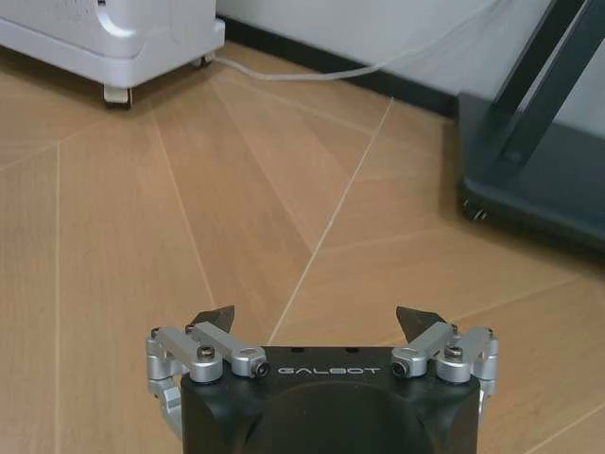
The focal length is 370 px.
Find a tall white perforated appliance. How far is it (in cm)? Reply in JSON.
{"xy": [118, 43], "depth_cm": 52.4}
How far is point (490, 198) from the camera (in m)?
0.518
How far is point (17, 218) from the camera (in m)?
0.418
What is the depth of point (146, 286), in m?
0.390
